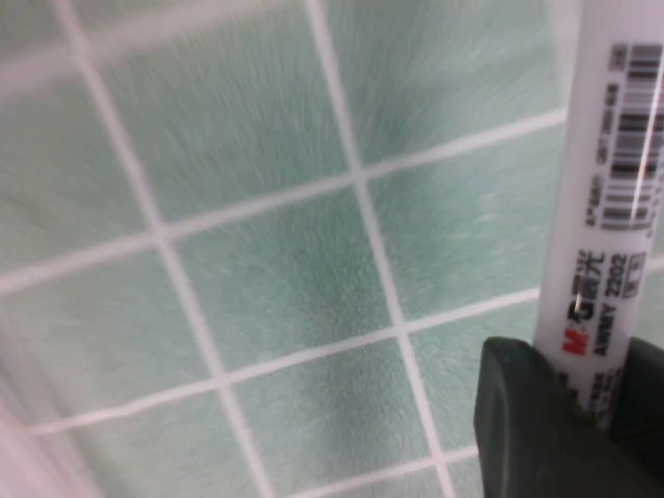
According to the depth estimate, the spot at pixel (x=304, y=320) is 0.158 metres from the camera.
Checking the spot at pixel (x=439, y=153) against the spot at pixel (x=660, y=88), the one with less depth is the spot at pixel (x=660, y=88).
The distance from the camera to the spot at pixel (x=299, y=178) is 0.145 metres.
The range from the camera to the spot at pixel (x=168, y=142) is 0.143 metres.
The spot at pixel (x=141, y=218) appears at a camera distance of 0.150 metres.
